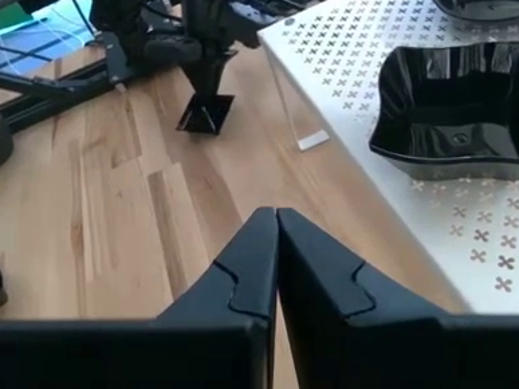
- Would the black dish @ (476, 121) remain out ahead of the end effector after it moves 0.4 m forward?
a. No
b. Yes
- a
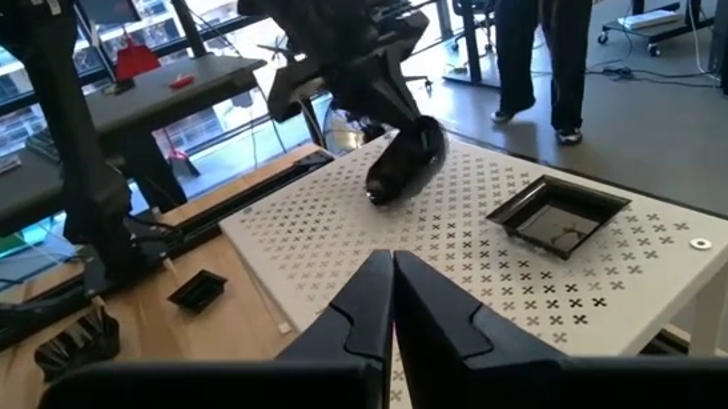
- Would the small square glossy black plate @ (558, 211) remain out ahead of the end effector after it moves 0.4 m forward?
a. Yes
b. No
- b
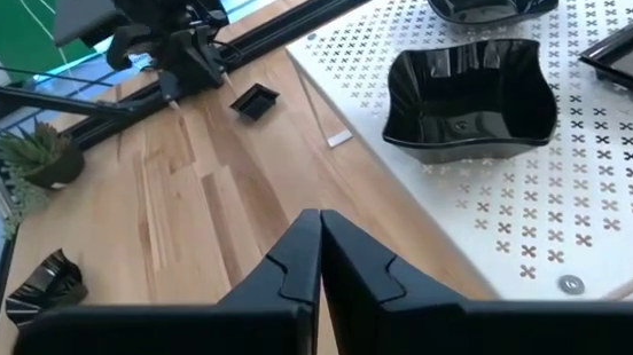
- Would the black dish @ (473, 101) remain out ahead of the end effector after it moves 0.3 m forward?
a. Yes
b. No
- b
